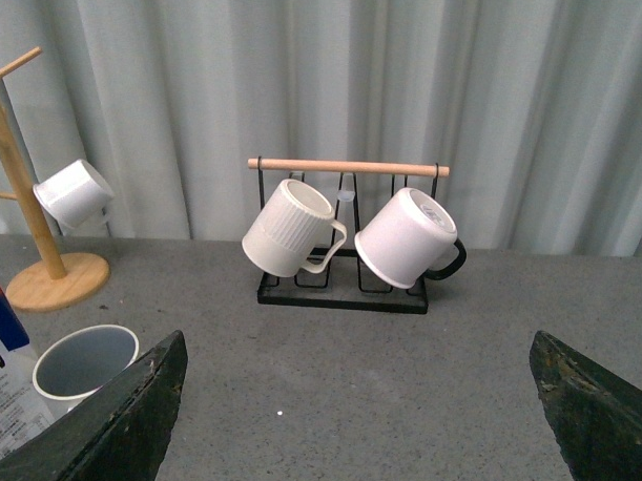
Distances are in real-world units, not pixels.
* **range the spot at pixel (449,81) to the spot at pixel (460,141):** 100 mm
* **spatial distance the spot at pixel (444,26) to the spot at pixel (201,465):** 573 mm
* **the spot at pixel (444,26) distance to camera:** 543 mm
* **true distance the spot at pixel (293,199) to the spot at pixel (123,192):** 340 mm
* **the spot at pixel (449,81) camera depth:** 589 mm
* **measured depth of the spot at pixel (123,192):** 659 mm
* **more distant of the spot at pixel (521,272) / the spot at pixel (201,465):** the spot at pixel (521,272)
